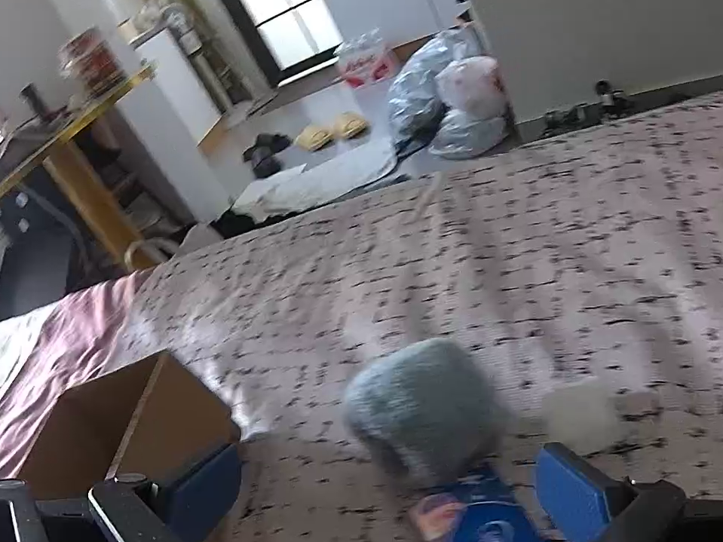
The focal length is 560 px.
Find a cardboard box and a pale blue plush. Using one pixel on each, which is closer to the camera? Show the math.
Cardboard box: pixel (150, 420), depth ≈ 32.4 cm
Pale blue plush: pixel (422, 406), depth ≈ 27.3 cm
Comparison: 27.3 < 32.4
Closer: pale blue plush
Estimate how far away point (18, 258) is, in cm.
135.0
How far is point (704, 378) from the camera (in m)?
0.287
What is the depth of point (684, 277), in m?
0.337
